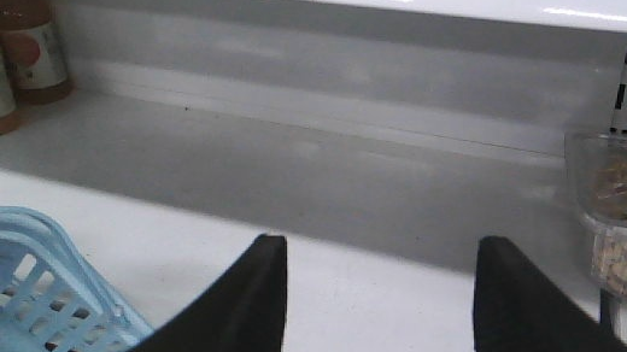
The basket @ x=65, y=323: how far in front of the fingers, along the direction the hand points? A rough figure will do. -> 24 centimeters
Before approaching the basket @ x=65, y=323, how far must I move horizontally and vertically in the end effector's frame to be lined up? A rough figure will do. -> 22 centimeters to the left, then 20 centimeters down
